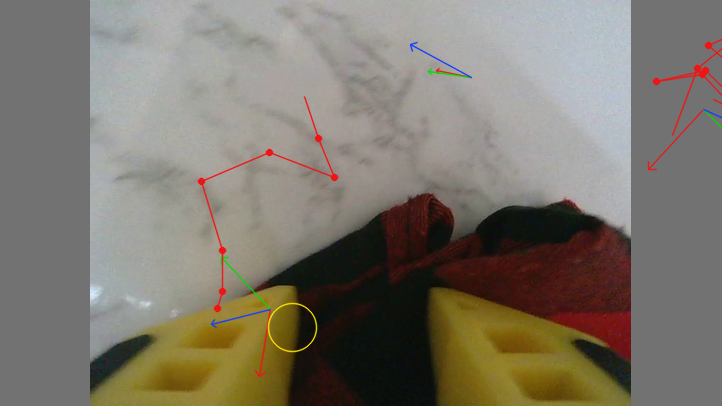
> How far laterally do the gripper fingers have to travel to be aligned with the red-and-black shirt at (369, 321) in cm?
0.2 cm right
